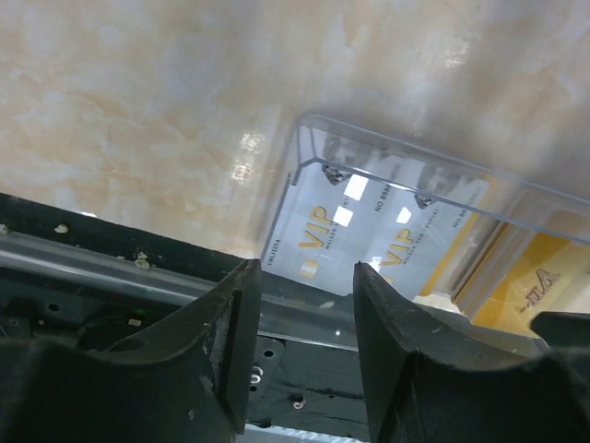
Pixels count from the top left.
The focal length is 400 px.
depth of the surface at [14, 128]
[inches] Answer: 7.9
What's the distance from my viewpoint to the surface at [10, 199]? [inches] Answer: 9.2
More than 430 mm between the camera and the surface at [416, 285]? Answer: No
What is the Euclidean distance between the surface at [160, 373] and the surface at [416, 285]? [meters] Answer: 0.209
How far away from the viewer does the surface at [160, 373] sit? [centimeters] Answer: 5.0
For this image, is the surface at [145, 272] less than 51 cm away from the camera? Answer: Yes
